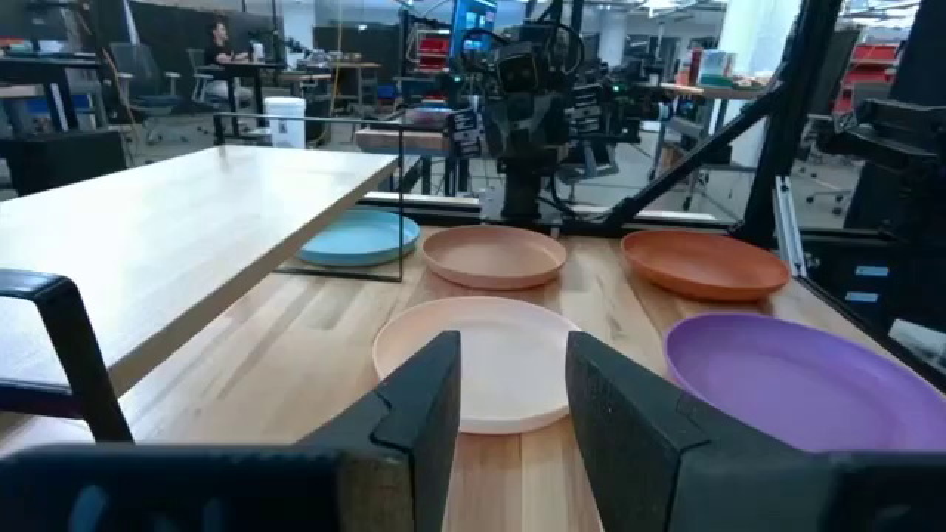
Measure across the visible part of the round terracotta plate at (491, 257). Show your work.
Real span ≈ 18.1 cm
Opposite edges: (424, 257), (565, 257)
Apparent span = 565 - 424 = 141 px
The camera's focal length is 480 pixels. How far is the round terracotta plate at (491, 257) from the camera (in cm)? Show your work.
Distance from the camera = focal length · real span / apparent span = 480 · 18.1 / 141 = 61.6 cm
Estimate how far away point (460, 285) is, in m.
0.55
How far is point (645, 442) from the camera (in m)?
0.07
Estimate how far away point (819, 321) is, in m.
0.51
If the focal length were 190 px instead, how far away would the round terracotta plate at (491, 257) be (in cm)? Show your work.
Distance from the camera = focal length · real span / apparent span = 190 · 18.1 / 141 = 24.4 cm
